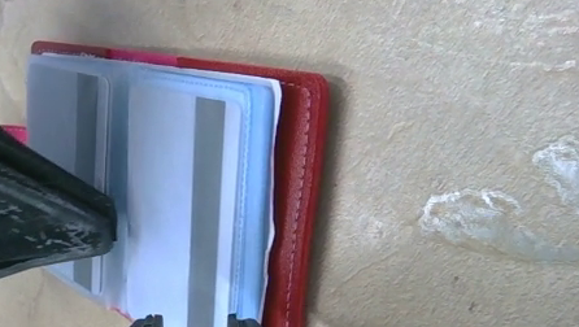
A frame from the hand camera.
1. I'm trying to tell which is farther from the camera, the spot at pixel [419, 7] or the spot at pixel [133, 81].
The spot at pixel [133, 81].
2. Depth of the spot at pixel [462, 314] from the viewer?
Approximately 132 millimetres.
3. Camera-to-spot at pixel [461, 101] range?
Approximately 129 millimetres.
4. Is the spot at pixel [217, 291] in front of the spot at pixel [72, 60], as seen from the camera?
Yes.
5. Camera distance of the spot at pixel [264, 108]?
Approximately 150 millimetres.
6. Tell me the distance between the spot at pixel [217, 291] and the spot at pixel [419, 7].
Approximately 96 millimetres.
